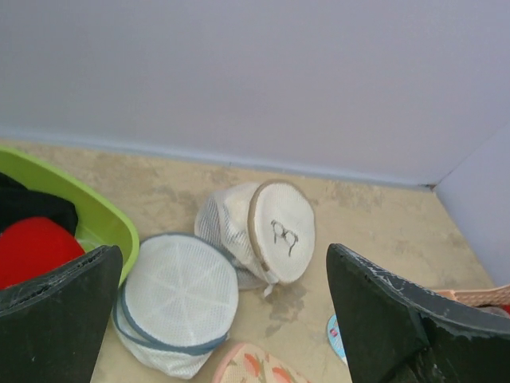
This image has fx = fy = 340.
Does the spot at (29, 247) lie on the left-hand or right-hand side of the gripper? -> left
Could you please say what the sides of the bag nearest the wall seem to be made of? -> Mesh fabric
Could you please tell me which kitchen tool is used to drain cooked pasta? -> A colander
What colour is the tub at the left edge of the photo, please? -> The tub is bright green.
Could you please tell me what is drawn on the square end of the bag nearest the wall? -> The end is round, with a small outline drawing.
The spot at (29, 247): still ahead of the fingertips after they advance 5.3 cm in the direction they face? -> yes
